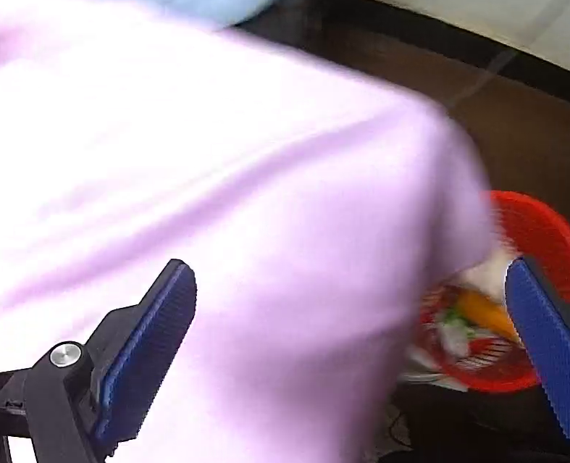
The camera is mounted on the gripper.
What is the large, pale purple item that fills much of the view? A piece of fabric.
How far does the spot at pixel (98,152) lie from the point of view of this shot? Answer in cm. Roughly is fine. 23
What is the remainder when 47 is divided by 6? The remainder is 5.
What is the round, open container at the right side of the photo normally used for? It is normally used for holding loose items or collecting waste.
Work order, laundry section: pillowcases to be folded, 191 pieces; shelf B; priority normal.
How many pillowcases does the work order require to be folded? The work order requires 191 pillowcases to be folded.
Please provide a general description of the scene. A pale lilac cloth, brightly lit and slightly blurred, drapes across most of the view between two dark gripper fingers with blue pads. To the right, a red plastic basket containing assorted items, including something orange, stands partly behind the cloth. The area beyond is dark brown, with a pale surface in the upper right corner.
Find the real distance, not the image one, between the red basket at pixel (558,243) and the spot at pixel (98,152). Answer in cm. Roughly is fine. 45
